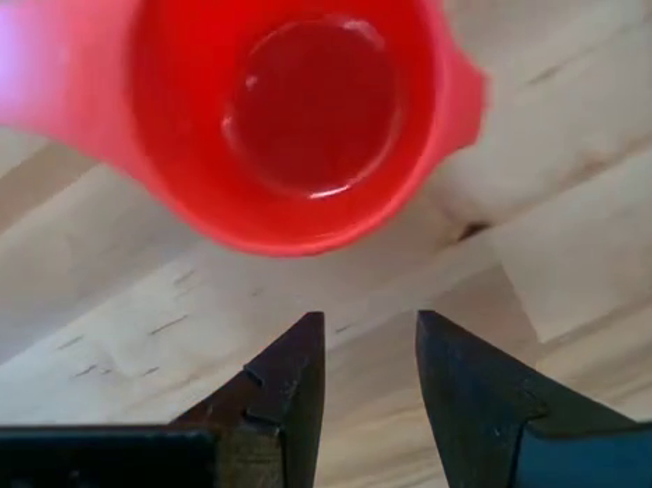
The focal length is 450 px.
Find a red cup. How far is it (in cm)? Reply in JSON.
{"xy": [282, 110], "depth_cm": 15.3}
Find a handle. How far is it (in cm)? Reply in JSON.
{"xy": [42, 48], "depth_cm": 11.5}
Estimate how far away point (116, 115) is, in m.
0.112
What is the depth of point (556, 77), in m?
0.141
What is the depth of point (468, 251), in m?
0.156
